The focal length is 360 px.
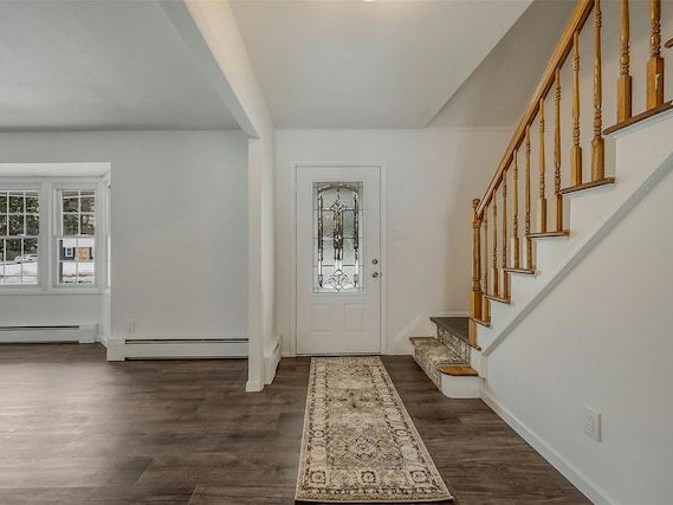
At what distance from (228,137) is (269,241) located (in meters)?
1.35

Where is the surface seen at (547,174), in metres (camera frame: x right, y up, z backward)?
(2.01, 0.74, -3.54)

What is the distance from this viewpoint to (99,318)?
4532 millimetres

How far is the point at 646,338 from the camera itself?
142 centimetres

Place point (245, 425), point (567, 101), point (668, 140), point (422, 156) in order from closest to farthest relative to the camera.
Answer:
point (668, 140) → point (245, 425) → point (567, 101) → point (422, 156)

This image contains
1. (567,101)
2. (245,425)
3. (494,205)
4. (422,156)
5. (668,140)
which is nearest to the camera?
(668,140)

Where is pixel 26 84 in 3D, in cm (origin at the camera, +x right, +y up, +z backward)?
(-248, 134, -283)

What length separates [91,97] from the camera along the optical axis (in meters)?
3.09

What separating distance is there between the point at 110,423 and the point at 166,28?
8.40ft

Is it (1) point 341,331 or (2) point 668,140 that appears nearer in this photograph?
(2) point 668,140

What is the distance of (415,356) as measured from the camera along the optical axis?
12.0 feet

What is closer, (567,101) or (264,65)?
(264,65)

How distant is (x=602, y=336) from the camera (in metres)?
1.64

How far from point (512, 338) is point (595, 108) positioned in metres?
1.40

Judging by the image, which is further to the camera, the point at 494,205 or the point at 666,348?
the point at 494,205

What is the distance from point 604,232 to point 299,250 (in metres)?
2.74

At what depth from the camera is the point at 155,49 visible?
94.1 inches

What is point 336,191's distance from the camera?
154 inches

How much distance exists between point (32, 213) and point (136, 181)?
6.49 feet

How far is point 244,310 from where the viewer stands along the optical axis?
12.9ft

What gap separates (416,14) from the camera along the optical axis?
2.19 m

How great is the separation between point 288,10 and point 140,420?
9.17ft

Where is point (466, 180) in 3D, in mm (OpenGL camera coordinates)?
(1390, 773, -3949)
